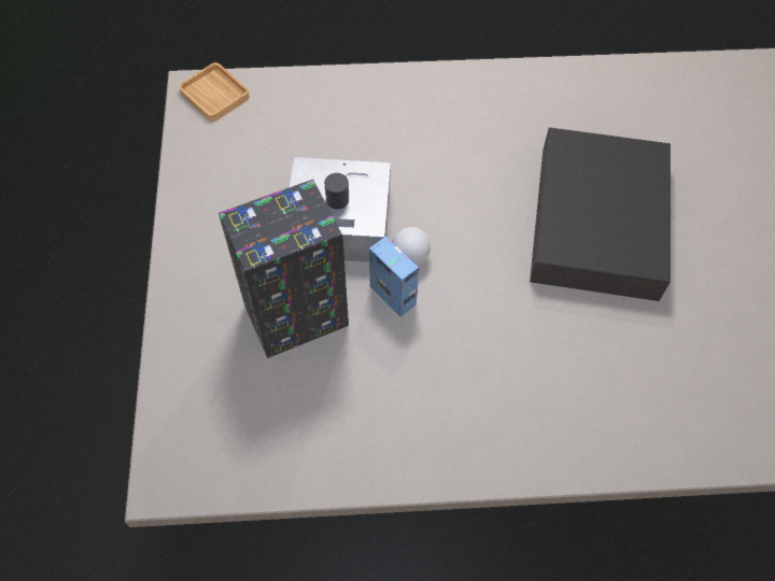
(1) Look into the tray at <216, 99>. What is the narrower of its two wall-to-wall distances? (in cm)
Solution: 7.4
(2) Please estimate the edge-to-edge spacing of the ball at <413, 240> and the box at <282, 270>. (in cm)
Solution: 9.9
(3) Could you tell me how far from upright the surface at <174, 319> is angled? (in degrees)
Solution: 90
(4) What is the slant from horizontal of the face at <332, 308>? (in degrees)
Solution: 90
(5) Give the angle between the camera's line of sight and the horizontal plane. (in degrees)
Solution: 60
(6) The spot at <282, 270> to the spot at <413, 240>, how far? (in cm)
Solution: 25.8
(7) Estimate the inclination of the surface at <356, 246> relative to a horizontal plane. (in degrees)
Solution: 90
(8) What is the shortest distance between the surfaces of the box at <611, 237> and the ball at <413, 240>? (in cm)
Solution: 14.8
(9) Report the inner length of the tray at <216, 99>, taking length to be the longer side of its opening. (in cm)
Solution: 8.5
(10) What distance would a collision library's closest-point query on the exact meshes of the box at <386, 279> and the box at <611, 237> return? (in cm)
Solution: 16.8
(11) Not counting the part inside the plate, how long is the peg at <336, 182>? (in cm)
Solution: 4.0
